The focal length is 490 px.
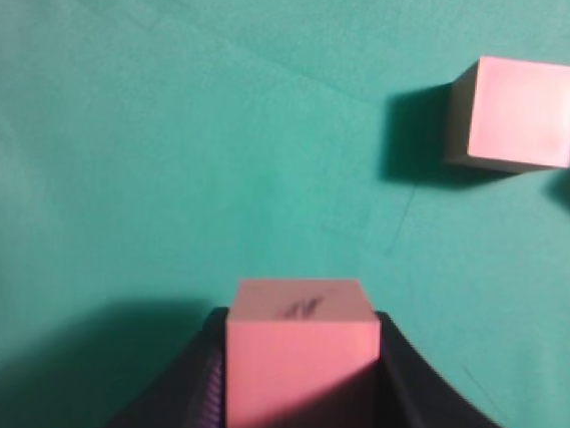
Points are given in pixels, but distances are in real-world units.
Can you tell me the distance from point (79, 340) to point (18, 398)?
0.031m

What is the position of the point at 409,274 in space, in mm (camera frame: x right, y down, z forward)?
(45, 22, 179)

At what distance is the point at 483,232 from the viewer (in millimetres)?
177

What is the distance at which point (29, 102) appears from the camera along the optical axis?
0.618ft

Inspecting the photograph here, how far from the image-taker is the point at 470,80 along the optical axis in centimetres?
15.5

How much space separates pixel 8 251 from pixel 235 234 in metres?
0.084

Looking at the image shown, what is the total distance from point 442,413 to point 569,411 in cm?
13.2

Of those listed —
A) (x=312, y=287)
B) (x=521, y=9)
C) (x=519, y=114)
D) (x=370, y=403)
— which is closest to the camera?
(x=370, y=403)

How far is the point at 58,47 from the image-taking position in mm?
188

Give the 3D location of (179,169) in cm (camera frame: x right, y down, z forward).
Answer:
(-3.9, -1.6, 18.4)

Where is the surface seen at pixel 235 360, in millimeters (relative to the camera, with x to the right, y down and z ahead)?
(-9, 28, 95)

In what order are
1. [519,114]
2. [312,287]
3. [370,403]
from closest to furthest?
[370,403], [312,287], [519,114]

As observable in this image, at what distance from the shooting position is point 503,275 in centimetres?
17.7

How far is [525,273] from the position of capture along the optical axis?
177mm

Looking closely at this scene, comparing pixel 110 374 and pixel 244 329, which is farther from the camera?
pixel 110 374

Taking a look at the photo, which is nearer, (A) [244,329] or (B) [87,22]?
(A) [244,329]

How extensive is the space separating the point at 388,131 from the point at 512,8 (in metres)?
0.064

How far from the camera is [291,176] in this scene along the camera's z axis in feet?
0.594

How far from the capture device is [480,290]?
0.177 m

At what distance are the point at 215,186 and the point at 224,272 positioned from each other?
0.032 meters

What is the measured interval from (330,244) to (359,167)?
0.030 metres

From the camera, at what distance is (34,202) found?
187mm
